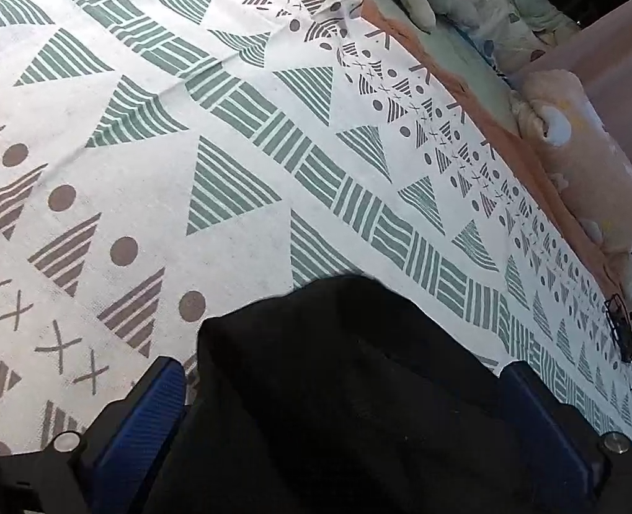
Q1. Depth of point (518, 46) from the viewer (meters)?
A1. ~1.067 meters

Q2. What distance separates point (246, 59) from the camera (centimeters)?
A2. ~29.8 centimeters

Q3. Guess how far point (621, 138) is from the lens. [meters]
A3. ~1.026 meters

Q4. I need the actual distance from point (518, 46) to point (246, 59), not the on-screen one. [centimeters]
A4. ~123.3 centimeters

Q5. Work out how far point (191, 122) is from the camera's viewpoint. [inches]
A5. ~9.3 inches

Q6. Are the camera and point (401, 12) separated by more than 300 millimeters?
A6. Yes

